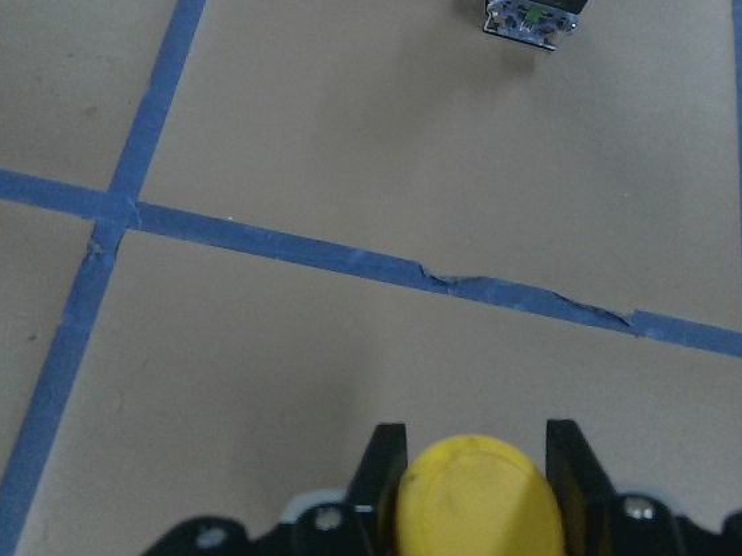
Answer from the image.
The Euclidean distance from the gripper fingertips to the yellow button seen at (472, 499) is 3cm.
